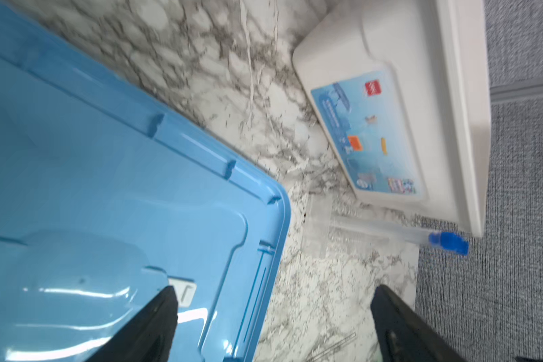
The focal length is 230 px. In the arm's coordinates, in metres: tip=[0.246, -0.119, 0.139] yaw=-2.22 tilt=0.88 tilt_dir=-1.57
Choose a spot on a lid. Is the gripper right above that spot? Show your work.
Lid: pixel (81, 172)
Spot straight below the gripper: (165, 239)
Gap right in the picture ≈ -0.053 m
Gap up in the picture ≈ 0.051 m
Picture right, in the arm's axes = (cos(yaw), sin(yaw)) = (cos(-2.22), sin(-2.22)) = (-0.605, -0.797)
Picture up, in the arm's axes = (-sin(yaw), cos(yaw)) = (0.797, -0.605)
Move = gap right × picture right + gap up × picture up = -0.053 × (-0.605, -0.797) + 0.051 × (0.797, -0.605) = (0.073, 0.011) m
Target = tip + move = (0.246, -0.119) + (0.073, 0.011) = (0.319, -0.108) m
Distance to move = √(0.073² + 0.011²) = 0.074 m
Lined up (within 0.02 m)? 0.074 ≥ 0.02, so no
